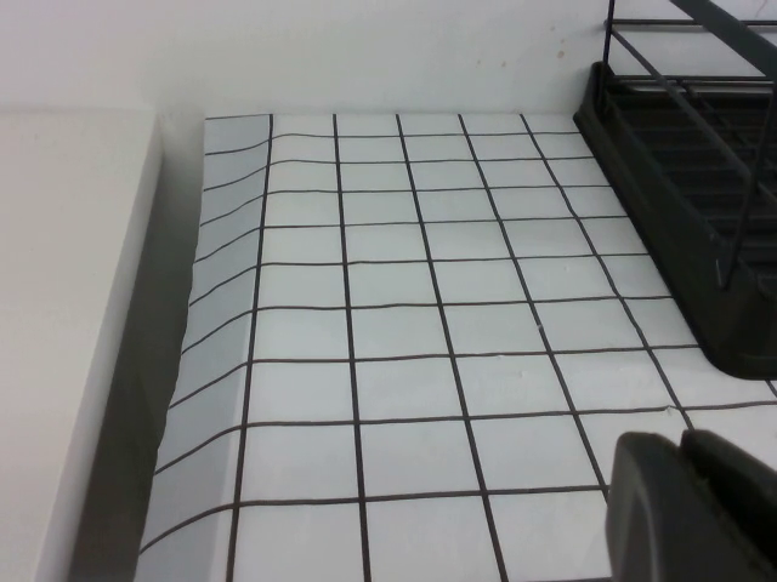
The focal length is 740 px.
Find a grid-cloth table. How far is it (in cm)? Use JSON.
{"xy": [401, 329], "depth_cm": 33.7}
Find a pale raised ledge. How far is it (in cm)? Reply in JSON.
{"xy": [61, 338], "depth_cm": 32.2}
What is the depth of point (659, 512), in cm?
8.9
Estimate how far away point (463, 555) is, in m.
0.25
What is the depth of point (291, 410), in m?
0.30
